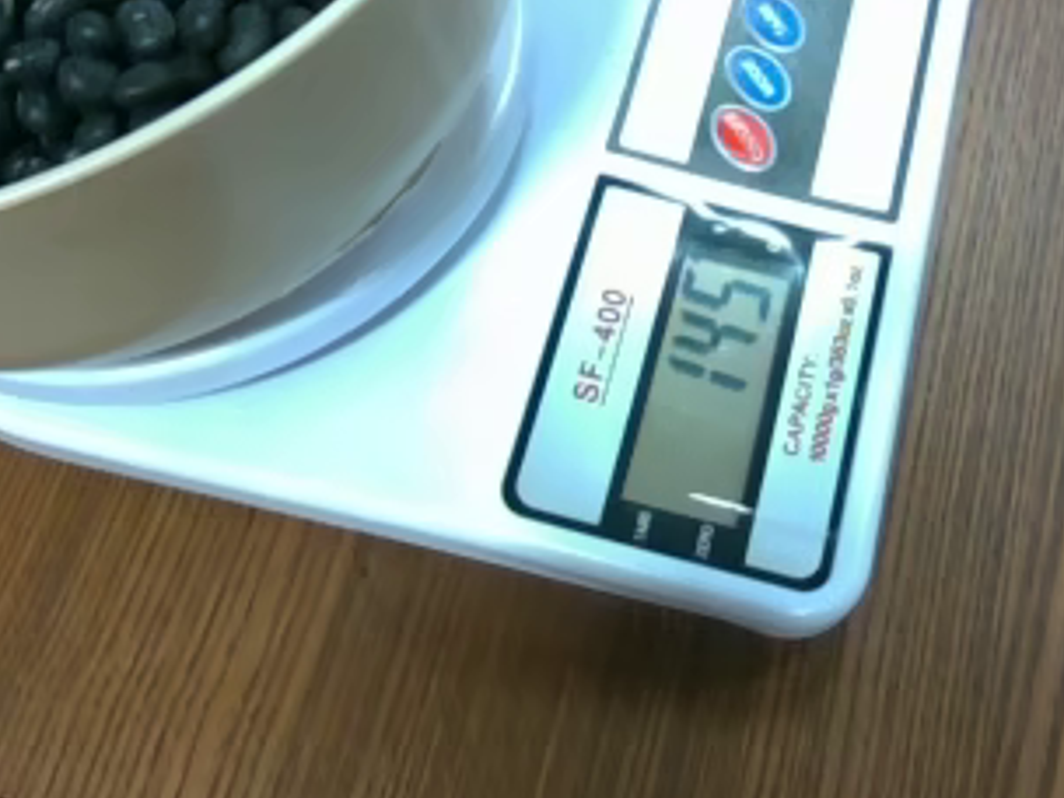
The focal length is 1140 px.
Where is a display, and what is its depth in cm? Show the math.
Position in the image: (712, 355)
Edges: (653, 375), (766, 402)
Apparent span = sqrt((766 - 653)^2 + (402 - 375)^2) = 116 px
Physical span: about 2.0 cm
Depth = focal length * physical span / apparent span = 1140 * 2.0 / 116 = 19.7 cm
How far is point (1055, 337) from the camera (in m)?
0.217
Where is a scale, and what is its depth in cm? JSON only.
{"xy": [572, 386], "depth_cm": 19.8}
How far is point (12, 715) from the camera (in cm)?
20.9
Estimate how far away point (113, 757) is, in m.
0.204
